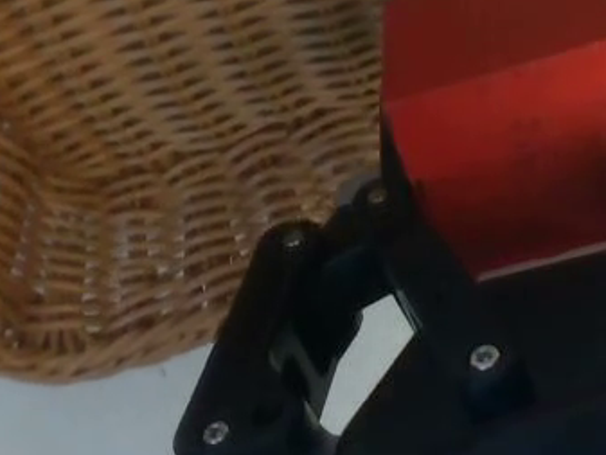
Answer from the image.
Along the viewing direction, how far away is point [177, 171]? About 340 mm.
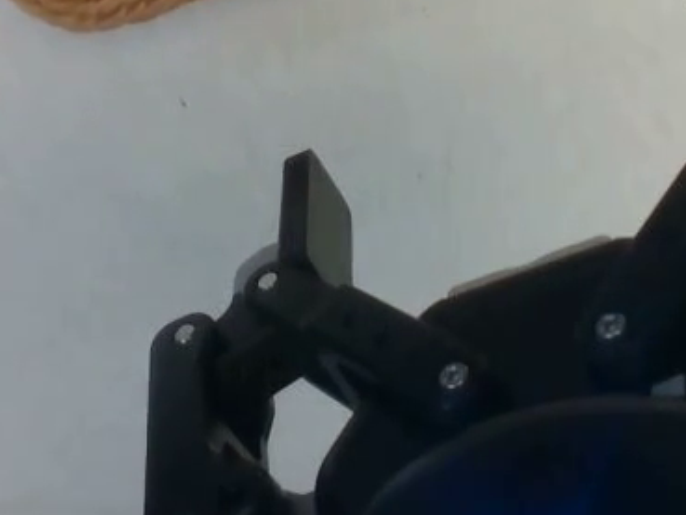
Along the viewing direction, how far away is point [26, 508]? About 756 mm.
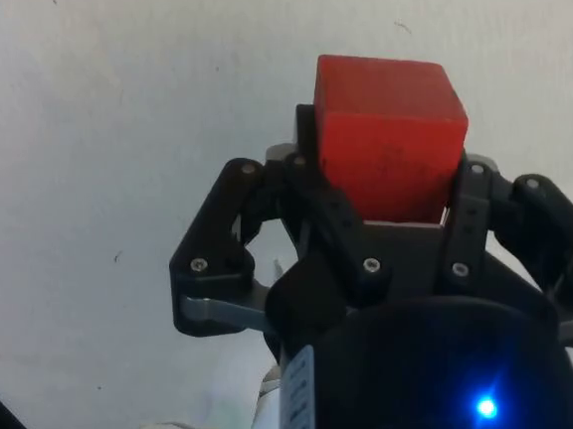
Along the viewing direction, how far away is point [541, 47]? About 483 mm.
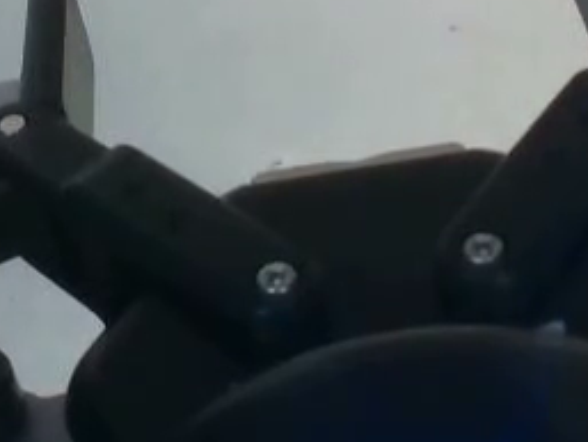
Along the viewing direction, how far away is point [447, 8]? About 588 mm.
